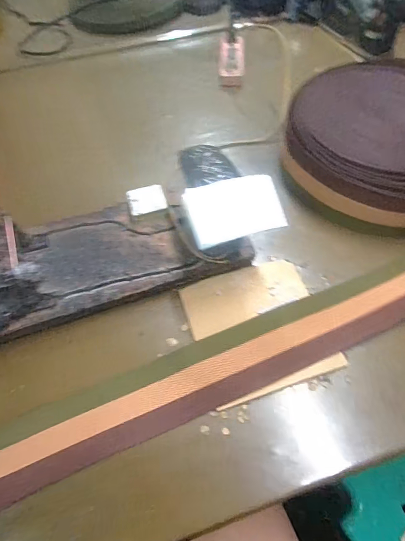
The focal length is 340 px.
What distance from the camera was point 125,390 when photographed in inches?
16.00

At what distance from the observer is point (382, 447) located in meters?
0.355

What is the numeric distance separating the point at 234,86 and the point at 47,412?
673mm

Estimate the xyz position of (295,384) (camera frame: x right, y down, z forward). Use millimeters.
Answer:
(108, 132, 384)

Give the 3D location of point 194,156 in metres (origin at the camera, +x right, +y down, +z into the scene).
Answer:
(-0.008, -0.131, 0.401)

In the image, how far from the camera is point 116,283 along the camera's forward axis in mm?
437

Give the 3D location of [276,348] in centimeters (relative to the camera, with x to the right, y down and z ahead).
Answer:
(8.9, 9.4, 40.1)

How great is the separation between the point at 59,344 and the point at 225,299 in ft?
0.681

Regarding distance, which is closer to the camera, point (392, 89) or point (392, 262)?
point (392, 262)

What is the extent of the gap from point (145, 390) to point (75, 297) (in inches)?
5.65

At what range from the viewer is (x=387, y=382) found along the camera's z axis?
381 mm

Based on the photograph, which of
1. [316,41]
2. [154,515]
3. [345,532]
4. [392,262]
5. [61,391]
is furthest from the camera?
[316,41]

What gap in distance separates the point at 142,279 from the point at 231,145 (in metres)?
0.307

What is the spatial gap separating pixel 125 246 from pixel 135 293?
71 millimetres

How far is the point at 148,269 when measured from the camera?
443 millimetres

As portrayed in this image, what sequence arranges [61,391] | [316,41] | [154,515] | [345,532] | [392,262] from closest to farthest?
[154,515], [61,391], [392,262], [345,532], [316,41]

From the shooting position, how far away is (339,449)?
0.357 metres

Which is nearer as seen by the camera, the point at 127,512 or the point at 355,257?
the point at 127,512

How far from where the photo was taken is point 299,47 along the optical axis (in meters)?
0.766

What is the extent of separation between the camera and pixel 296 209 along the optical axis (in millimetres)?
522

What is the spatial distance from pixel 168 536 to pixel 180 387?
13.8cm

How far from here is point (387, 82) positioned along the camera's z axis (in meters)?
0.566

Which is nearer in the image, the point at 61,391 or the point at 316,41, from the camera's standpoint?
the point at 61,391
